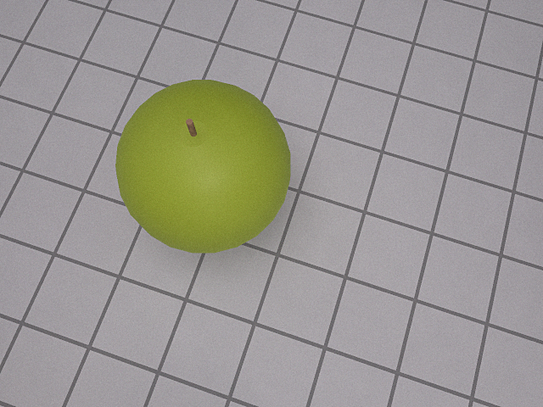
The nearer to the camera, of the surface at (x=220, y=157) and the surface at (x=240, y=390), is the surface at (x=220, y=157).
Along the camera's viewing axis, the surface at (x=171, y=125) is 7.4 in out.
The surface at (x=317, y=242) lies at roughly 9.7 in from the camera.
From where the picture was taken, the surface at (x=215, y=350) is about 9.1 in away.
